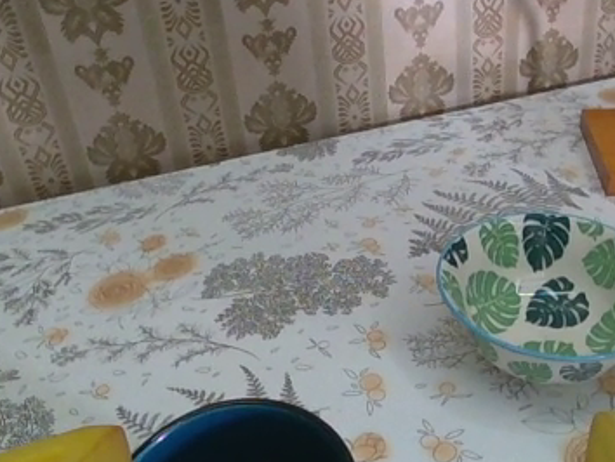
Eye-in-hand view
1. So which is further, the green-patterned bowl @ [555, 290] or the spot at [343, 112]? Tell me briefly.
The spot at [343, 112], it's more distant.
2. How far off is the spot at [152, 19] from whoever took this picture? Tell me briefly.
558 mm, roughly.
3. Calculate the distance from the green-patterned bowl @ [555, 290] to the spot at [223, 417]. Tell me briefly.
My estimate is 232 mm.
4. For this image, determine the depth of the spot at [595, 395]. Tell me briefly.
358 mm, roughly.
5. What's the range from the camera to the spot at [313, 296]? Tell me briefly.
453 mm from the camera.
